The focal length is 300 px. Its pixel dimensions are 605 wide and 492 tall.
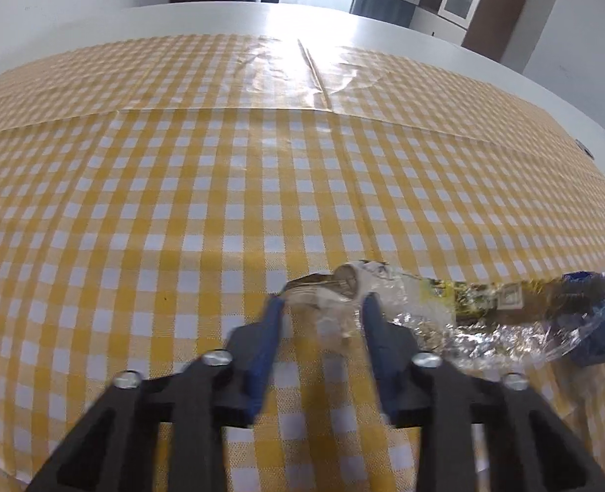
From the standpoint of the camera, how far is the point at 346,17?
1.933 feet

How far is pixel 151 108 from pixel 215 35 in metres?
0.24

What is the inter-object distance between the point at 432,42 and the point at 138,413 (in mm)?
889

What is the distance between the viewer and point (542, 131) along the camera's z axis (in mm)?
398

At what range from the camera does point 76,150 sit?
184 mm

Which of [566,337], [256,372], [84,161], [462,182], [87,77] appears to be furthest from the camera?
[87,77]

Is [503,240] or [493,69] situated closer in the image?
[503,240]

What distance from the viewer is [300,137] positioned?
0.23 metres

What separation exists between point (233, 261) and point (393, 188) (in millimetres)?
125

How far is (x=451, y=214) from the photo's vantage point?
20.3 centimetres

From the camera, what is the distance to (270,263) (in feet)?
0.51

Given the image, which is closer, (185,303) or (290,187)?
(185,303)

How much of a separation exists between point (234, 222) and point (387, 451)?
141 mm

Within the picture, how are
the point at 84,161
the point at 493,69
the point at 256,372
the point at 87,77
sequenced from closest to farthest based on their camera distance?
the point at 256,372 < the point at 84,161 < the point at 87,77 < the point at 493,69

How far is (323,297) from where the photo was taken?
12.5 cm

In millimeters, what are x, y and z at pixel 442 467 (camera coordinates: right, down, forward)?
(26, 44, 43)

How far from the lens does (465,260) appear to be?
0.581 ft

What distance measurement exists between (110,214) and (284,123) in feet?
0.50

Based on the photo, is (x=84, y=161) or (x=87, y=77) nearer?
(x=84, y=161)

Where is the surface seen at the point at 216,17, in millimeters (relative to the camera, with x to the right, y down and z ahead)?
(-176, -436, 446)

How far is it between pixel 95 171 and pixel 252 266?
0.14m

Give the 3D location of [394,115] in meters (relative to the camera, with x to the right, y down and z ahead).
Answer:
(0.093, -0.133, 0.279)

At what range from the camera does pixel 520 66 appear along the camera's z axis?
1474mm
